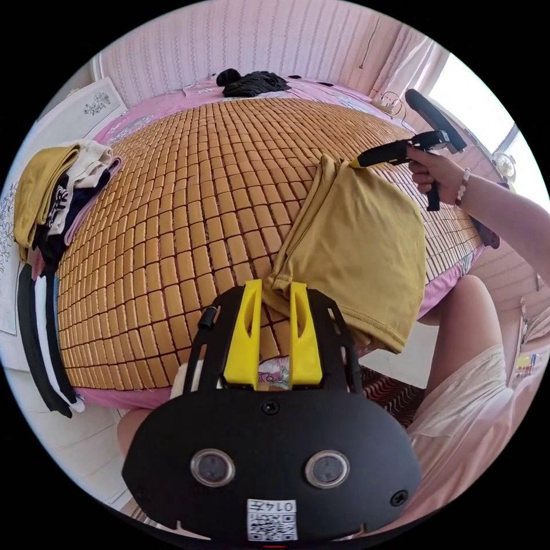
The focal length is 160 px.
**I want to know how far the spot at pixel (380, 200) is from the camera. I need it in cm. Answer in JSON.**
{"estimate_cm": 22.5}

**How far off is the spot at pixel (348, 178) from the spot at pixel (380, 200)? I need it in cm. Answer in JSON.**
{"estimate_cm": 6.7}

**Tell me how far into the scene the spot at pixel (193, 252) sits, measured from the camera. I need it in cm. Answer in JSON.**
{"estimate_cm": 17.6}

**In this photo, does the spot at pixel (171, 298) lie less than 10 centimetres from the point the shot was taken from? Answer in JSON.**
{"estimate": false}

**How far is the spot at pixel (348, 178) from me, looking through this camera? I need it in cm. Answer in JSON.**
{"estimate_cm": 22.6}

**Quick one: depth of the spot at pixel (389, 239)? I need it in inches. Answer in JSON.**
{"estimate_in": 8.1}

